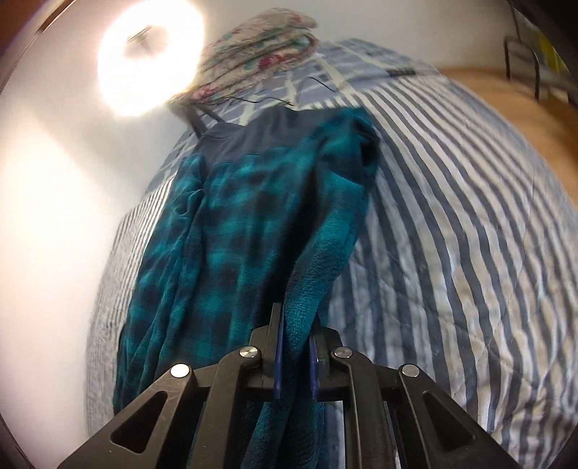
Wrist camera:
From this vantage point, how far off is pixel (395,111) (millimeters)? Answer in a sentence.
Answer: The distance between the lens and pixel (395,111) is 276 millimetres.
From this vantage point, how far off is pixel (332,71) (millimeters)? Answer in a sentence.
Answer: The distance between the lens and pixel (332,71) is 512 millimetres.
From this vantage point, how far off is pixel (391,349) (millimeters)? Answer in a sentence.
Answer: The distance between the lens and pixel (391,349) is 145 millimetres.
